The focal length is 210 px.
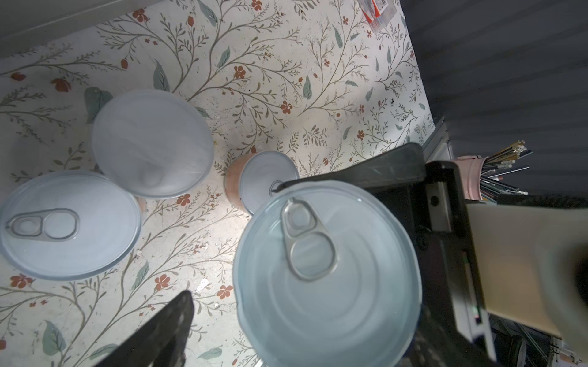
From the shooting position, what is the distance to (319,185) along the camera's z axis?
9.2 cm

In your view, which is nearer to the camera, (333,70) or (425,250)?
(425,250)

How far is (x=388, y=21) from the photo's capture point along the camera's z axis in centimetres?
41.7

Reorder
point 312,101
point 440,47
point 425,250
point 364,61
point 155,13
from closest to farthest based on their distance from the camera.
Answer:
point 425,250, point 155,13, point 312,101, point 364,61, point 440,47

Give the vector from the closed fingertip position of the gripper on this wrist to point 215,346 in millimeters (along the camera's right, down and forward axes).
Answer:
(-100, 144, 170)

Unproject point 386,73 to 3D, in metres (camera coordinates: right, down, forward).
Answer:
(0.190, -0.211, 0.422)

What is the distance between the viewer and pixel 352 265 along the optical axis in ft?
0.278

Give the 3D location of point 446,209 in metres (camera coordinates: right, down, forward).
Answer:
(0.087, 0.014, 0.118)

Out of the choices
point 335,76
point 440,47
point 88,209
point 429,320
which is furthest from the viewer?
point 440,47

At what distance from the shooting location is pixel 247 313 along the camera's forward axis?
79 mm

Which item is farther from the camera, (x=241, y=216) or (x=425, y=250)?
(x=241, y=216)

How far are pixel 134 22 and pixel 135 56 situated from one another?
0.031m

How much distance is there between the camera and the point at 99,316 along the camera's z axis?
0.664 ft

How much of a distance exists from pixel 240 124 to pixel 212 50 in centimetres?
8.5

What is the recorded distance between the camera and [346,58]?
1.187 feet

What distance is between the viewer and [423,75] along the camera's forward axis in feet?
1.778

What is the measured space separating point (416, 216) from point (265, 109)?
0.228 meters

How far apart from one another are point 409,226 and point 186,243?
231 mm

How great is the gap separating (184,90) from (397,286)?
26.2 centimetres

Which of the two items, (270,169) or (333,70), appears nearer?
(270,169)

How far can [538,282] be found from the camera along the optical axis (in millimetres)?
91

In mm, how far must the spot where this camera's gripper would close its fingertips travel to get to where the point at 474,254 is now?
101

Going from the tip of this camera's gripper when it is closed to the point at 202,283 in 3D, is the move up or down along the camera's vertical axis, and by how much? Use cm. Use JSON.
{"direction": "down", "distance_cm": 6.3}

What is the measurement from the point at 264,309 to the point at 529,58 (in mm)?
629

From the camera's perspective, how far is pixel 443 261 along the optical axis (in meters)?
0.104

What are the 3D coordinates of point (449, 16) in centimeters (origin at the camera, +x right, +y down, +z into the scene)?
(33.3, -33.6, 44.4)

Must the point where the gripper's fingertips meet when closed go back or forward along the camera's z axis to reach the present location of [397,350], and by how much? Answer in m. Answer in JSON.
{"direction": "back", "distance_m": 0.018}
